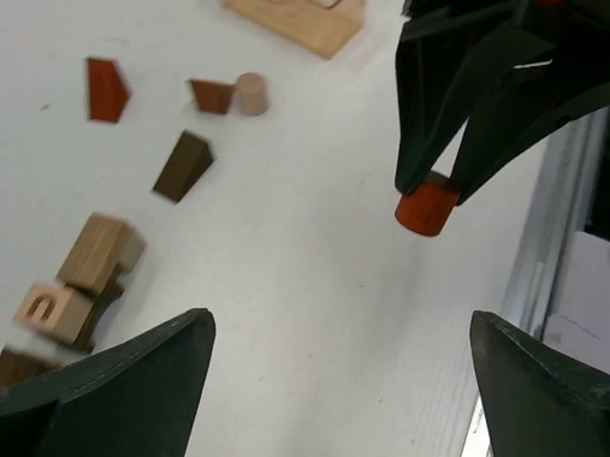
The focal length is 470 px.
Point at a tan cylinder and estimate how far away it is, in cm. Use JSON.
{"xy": [252, 85], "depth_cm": 45.6}
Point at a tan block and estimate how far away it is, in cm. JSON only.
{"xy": [54, 310], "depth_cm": 31.7}
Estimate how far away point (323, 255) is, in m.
0.41
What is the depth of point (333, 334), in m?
0.39
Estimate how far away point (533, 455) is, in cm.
9.6
